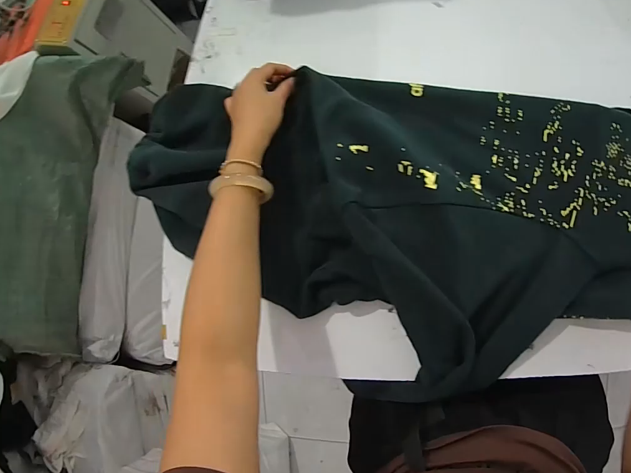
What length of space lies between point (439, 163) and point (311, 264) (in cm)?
17.5

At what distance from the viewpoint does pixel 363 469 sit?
0.44 m

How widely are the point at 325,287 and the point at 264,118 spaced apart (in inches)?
7.71

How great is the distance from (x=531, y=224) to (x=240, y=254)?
11.48 inches

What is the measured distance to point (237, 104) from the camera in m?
0.43

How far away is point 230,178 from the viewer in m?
0.39

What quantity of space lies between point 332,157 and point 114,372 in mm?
885

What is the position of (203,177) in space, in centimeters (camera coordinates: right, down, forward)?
(-14.6, -7.5, 47.4)

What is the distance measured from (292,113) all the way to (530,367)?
0.41m

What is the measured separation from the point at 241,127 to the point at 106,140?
33.22 inches

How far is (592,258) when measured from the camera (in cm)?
31.8

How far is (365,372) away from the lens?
41.6 cm

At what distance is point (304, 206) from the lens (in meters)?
0.42

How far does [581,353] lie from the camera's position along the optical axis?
1.120 ft

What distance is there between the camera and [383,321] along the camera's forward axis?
16.27 inches

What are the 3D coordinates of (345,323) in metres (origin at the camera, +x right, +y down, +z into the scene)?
(0.033, 0.099, 0.428)

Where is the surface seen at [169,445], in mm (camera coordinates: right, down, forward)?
(-123, 159, 252)

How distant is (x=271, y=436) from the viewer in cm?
115.8
